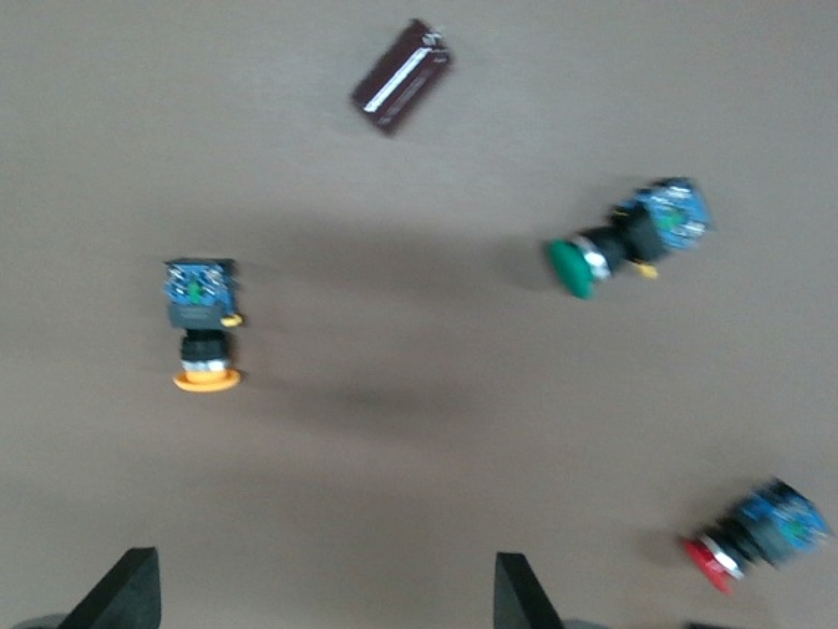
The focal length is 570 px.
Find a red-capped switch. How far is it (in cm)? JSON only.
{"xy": [757, 535], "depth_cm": 36.5}
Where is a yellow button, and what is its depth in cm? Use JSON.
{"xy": [202, 332], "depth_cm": 34.6}
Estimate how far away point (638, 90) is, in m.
0.31
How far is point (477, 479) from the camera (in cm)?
39.2
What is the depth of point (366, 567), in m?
0.42
